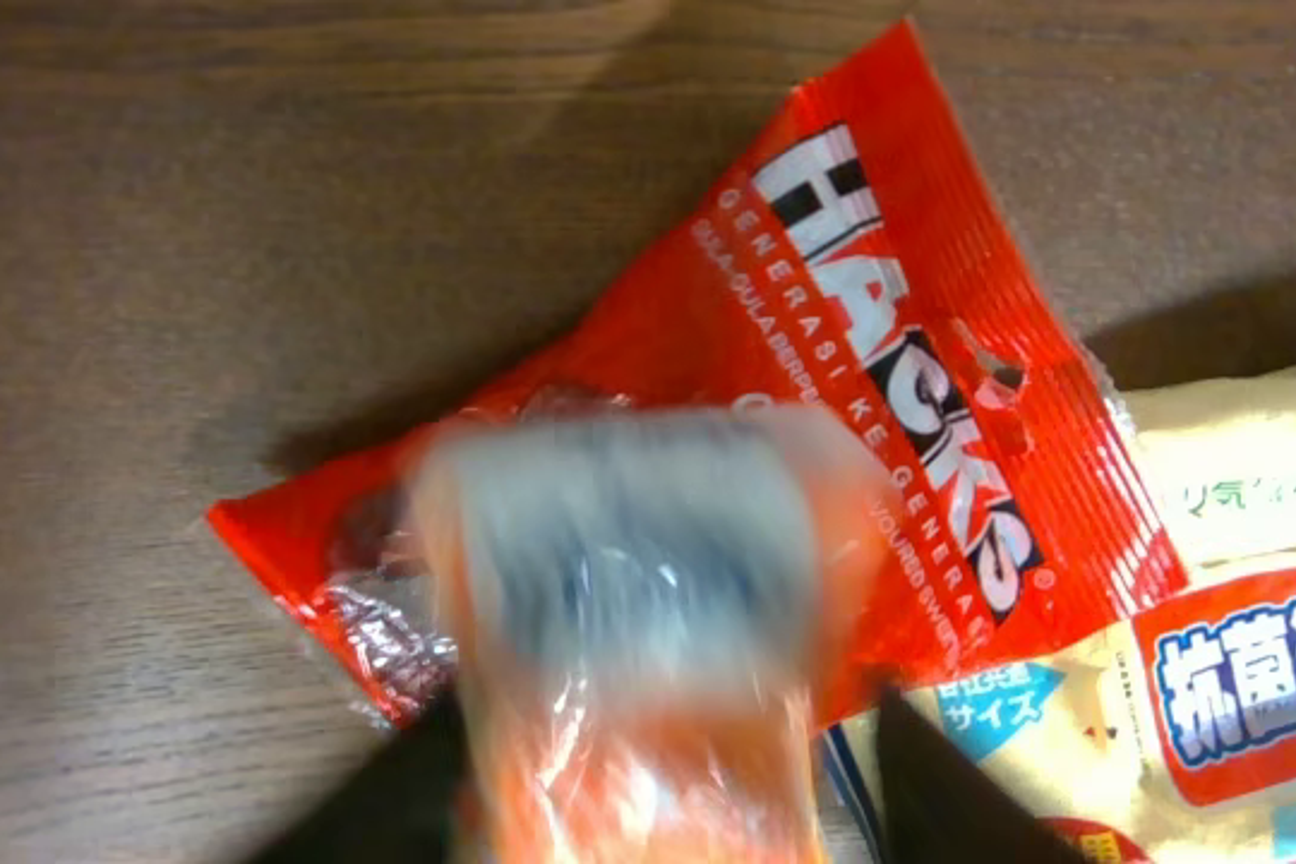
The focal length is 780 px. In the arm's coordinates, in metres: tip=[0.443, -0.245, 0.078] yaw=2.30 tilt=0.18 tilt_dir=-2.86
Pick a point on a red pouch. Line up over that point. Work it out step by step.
Red pouch: at (838, 291)
Going straight down, the gripper lands at: (639, 475)
Error right in the picture ≈ 0.031 m
Error up in the picture ≈ 0.046 m
Picture right, in the arm's axes = (cos(yaw), sin(yaw)) = (cos(2.30), sin(2.30)) = (-0.666, 0.746)
Picture up, in the arm's axes = (-sin(yaw), cos(yaw)) = (-0.746, -0.666)
Move = error right × picture right + error up × picture up = 0.031 × (-0.666, 0.746) + 0.046 × (-0.746, -0.666) = (-0.055, -0.008) m
Goal = tip + move = (0.443, -0.245) + (-0.055, -0.008) = (0.388, -0.253) m
Length of the move = √((-0.055)² + (-0.008)²) = 0.056 m
Lined up already (within 0.02 m)? 0.056 ≥ 0.02, so no
